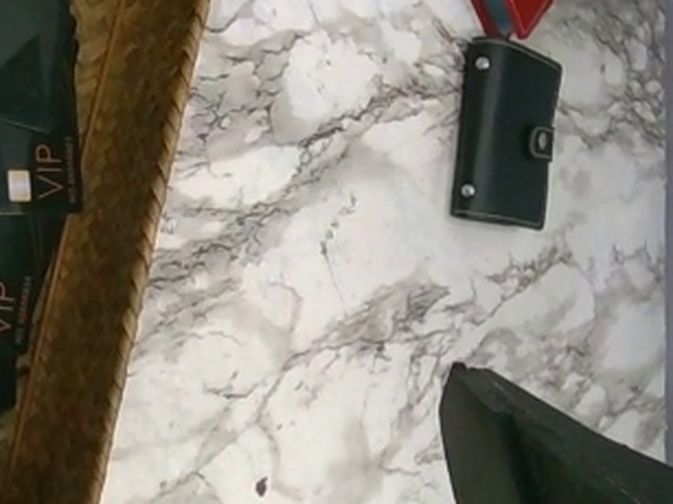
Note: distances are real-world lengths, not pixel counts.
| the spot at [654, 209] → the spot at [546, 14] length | 0.214m |
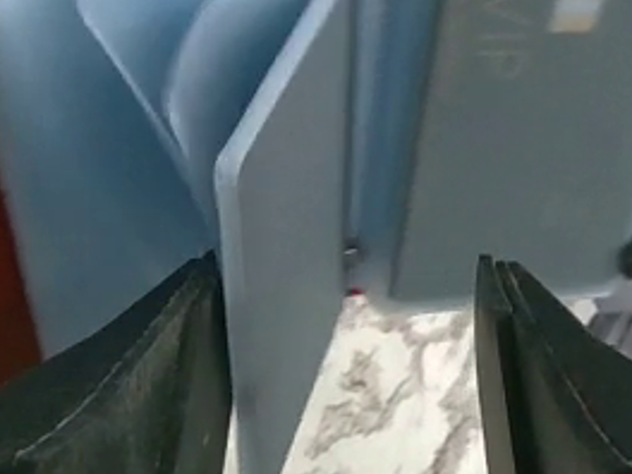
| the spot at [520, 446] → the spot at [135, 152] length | 0.077m |
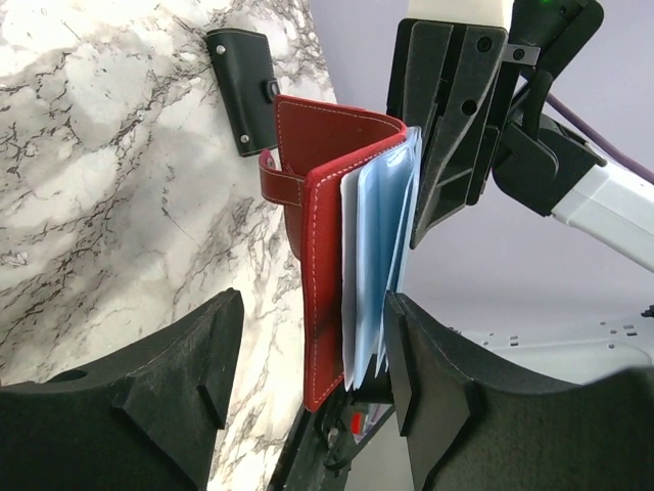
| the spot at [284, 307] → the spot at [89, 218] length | 0.218m |
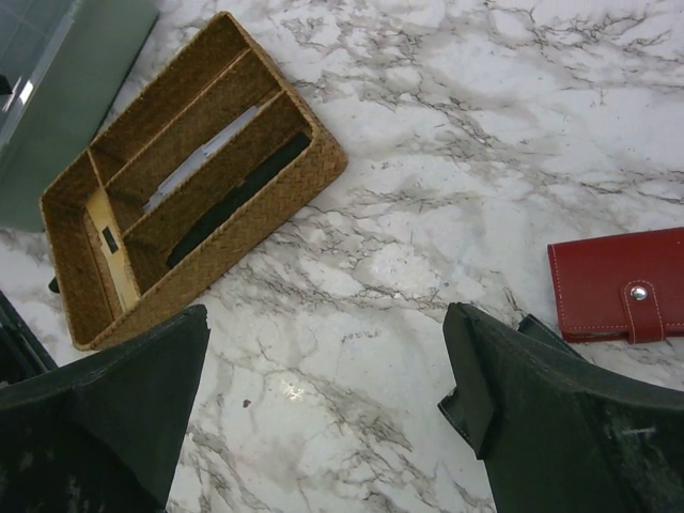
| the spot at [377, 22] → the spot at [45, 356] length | 0.607m |
